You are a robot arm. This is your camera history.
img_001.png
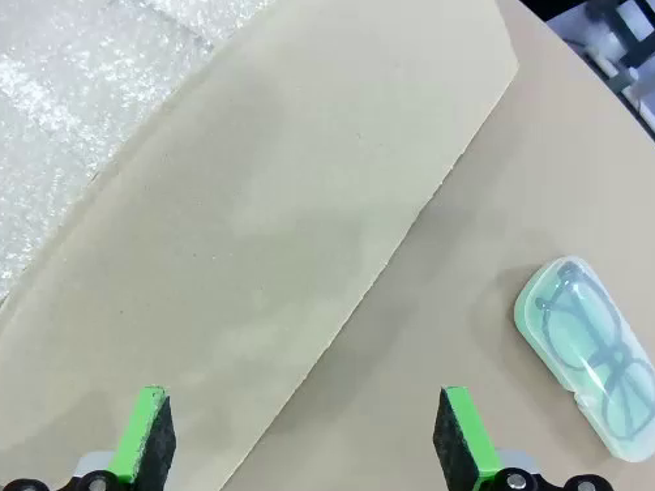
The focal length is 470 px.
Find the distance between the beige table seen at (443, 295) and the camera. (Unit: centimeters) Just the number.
26.3
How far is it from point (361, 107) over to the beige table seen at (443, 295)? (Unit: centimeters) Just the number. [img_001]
12.1
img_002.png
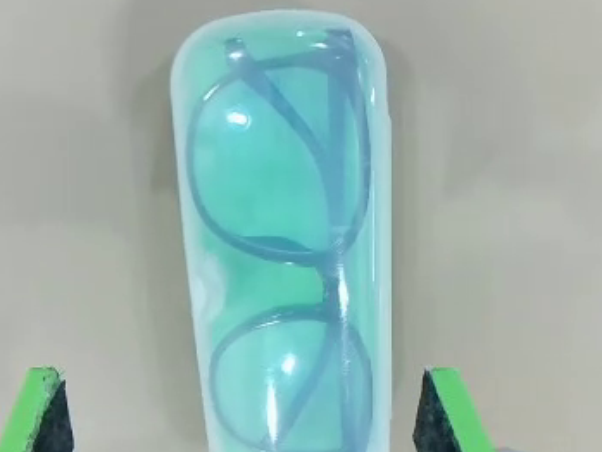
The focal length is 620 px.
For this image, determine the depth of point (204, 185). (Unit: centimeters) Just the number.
17.3
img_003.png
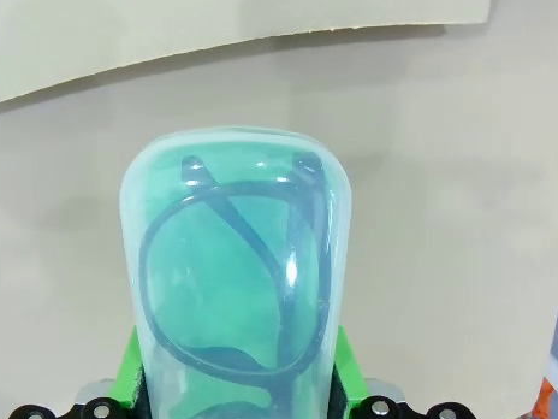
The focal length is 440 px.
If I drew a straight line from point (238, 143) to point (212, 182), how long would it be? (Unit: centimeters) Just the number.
1.1
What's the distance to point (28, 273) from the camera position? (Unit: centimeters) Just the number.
28.6
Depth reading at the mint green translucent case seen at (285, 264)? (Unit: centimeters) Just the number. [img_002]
17.7
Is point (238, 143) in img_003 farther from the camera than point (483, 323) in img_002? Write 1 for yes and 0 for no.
0
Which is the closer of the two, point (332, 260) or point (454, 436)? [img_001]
point (454, 436)
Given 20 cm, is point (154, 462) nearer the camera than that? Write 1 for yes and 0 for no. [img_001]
1
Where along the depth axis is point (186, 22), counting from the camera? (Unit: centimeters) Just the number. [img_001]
24.2
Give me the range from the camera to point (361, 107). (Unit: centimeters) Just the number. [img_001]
19.8
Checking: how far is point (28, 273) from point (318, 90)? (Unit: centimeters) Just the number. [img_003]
24.5
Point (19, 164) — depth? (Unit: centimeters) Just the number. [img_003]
26.3
